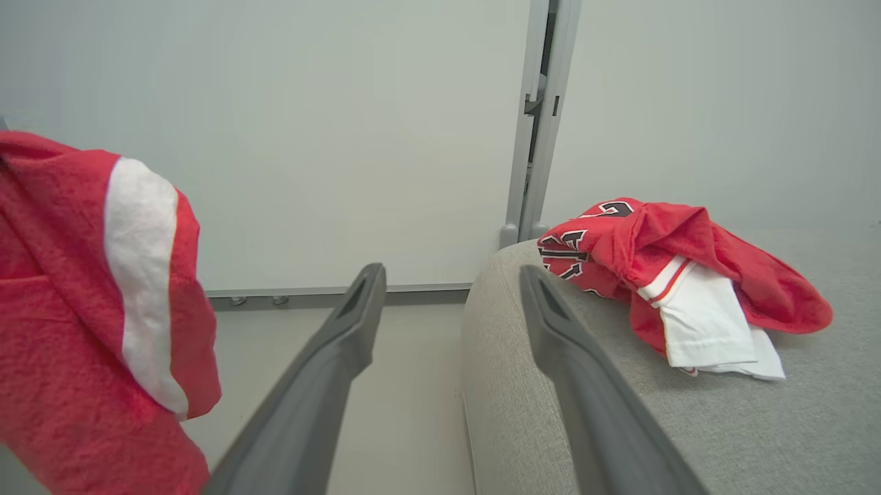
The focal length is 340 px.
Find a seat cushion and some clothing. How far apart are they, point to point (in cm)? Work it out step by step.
Seat cushion: pixel (781, 437), depth ≈ 20.6 cm
Clothing: pixel (643, 253), depth ≈ 26.6 cm
Offset in the image plane ≈ 13.3 cm
Depth offset = 26.6 − 20.6 = 6.0 cm
Straight-line distance = √(offset in the image plane² + depth offset²) = √(13.3² + 6.0²) = 14.6 cm
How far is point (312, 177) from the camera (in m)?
0.669
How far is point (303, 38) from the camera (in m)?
0.554
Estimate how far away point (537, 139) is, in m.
0.673
